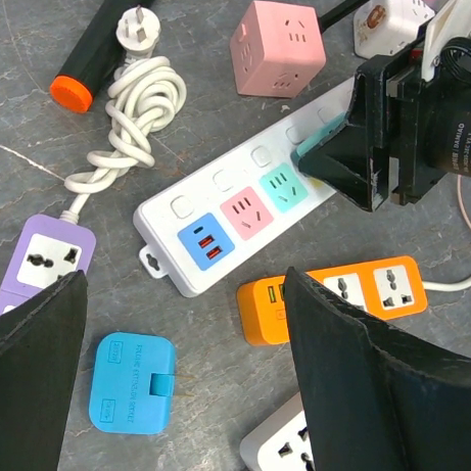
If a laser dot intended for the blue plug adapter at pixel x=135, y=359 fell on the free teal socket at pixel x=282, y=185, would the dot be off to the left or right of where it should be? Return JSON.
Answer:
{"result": "right"}
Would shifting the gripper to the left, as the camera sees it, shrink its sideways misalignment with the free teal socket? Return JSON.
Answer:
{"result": "no"}
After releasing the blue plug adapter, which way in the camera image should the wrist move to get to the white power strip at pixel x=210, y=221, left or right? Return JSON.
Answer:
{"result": "right"}
